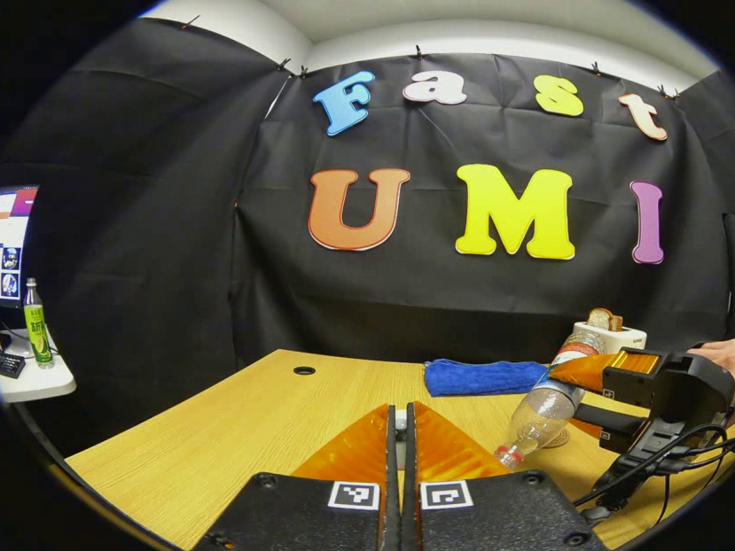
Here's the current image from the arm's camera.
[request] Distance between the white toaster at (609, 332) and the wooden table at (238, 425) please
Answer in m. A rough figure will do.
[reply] As the crow flies, the white toaster at (609, 332) to the wooden table at (238, 425) is 0.72 m.
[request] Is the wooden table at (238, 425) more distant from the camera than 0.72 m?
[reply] no
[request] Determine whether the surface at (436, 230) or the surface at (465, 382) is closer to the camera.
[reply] The surface at (436, 230) and the surface at (465, 382) differ in depth, and the closer of them is the surface at (465, 382).
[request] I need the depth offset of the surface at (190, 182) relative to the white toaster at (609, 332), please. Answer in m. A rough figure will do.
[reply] The offset in depth of the surface at (190, 182) relative to the white toaster at (609, 332) is 0.21 m.
